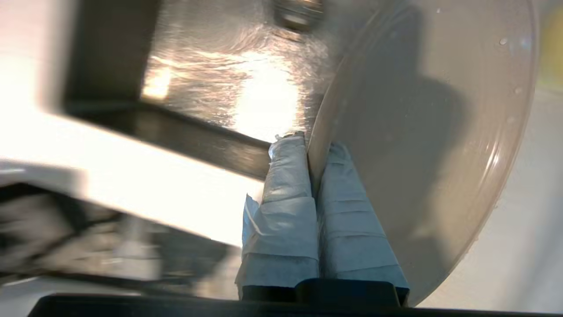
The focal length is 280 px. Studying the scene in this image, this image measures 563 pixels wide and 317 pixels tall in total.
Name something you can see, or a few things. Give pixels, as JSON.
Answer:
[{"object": "wet plate", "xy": [431, 132]}]

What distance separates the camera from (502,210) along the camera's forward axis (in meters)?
0.349

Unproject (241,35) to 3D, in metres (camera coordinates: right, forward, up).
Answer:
(-0.056, 0.390, 0.171)

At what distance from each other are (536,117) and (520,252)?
0.168 metres

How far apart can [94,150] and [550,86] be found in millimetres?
589

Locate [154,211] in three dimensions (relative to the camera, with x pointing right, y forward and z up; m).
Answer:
(-0.183, 0.403, -0.075)

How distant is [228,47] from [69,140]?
25.2 centimetres

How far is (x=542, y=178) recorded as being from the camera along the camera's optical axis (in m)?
0.346

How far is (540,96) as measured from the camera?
0.343 m

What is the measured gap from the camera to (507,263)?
0.351 m

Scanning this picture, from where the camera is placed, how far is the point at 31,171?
392 mm

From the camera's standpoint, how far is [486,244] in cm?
35.5

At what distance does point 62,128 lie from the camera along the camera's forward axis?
383mm

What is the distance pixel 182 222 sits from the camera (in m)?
0.404
